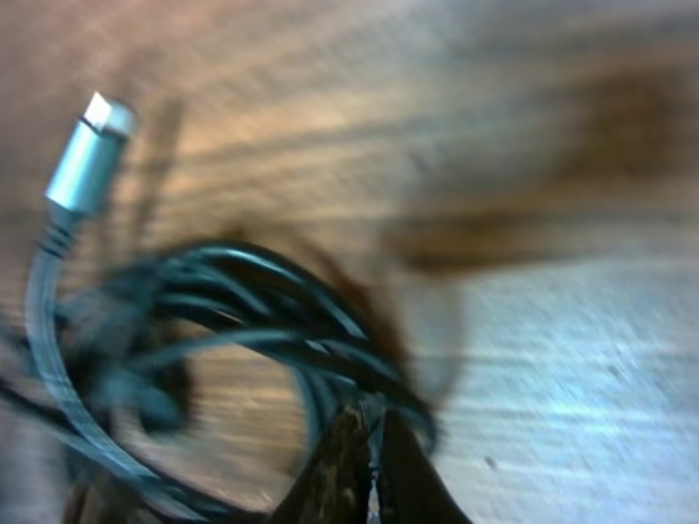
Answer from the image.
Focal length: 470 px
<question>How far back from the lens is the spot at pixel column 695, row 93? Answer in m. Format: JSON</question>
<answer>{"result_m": 0.081}</answer>
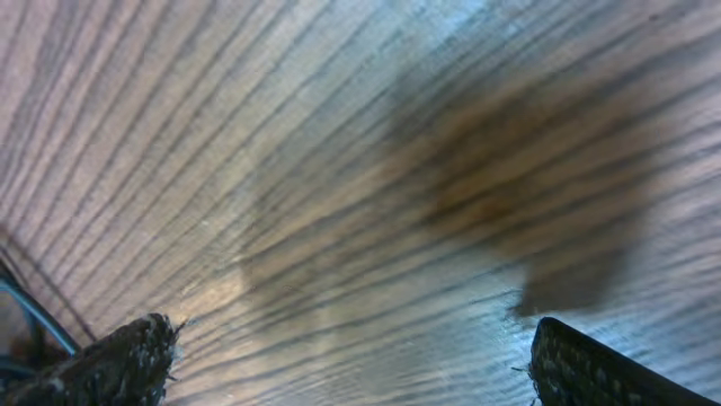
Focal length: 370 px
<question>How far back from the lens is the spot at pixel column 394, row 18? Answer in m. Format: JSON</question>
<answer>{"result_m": 0.093}</answer>
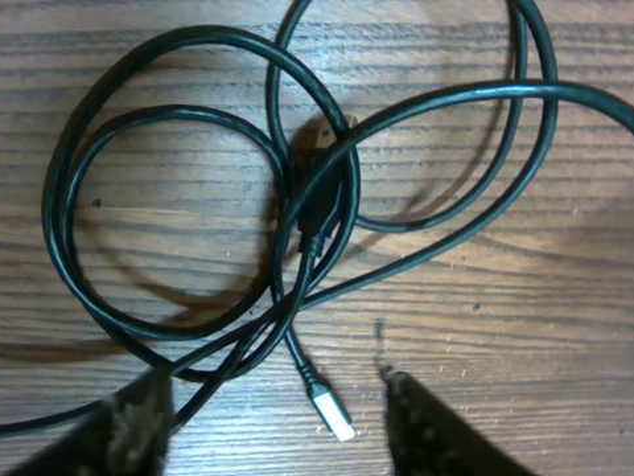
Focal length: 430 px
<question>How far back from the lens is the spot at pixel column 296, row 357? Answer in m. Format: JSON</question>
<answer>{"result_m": 0.175}</answer>
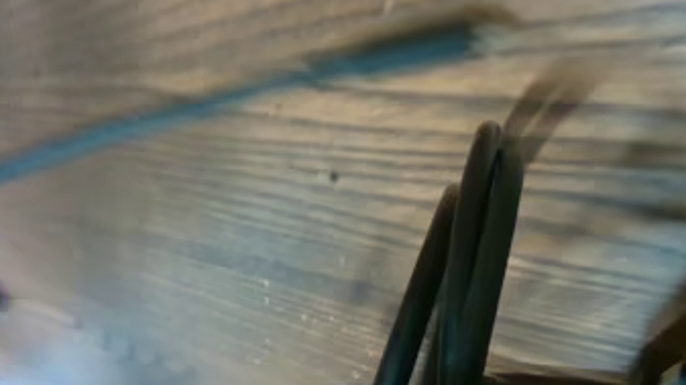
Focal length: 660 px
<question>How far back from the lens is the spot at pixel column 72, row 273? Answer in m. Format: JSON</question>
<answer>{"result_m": 0.419}</answer>
